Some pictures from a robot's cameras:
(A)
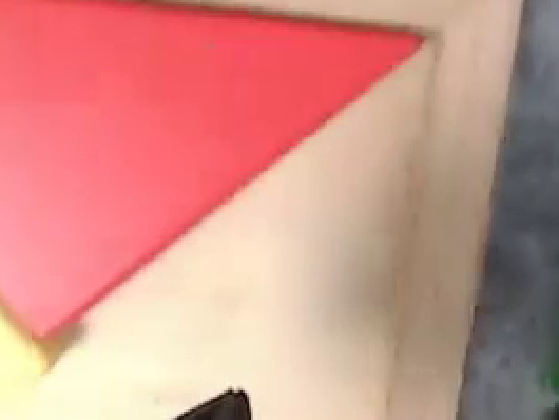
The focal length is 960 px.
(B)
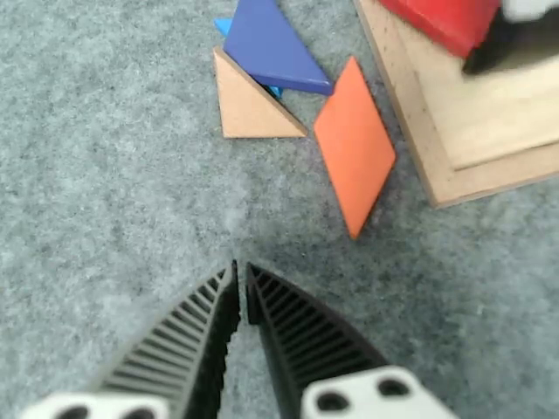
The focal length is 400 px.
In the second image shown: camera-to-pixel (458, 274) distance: 132 mm
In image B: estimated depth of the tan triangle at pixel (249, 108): 147 mm
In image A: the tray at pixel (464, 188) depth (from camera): 147 mm
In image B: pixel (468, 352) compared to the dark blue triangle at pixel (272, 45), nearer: pixel (468, 352)
